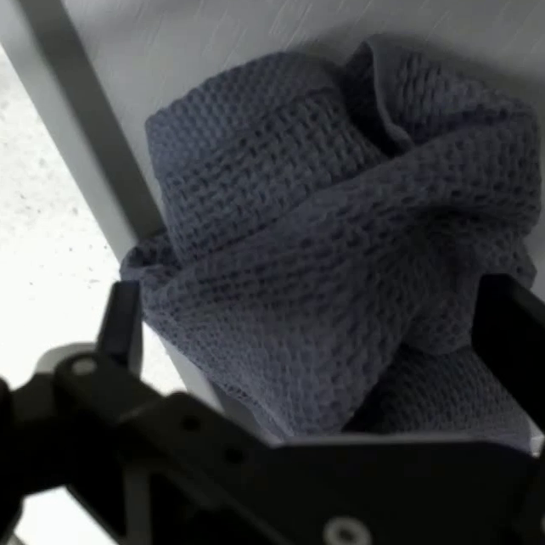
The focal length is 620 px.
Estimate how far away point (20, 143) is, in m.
0.231
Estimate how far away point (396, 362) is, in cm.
19.6
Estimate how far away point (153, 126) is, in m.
0.186
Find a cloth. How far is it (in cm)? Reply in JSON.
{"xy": [339, 257], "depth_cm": 16.5}
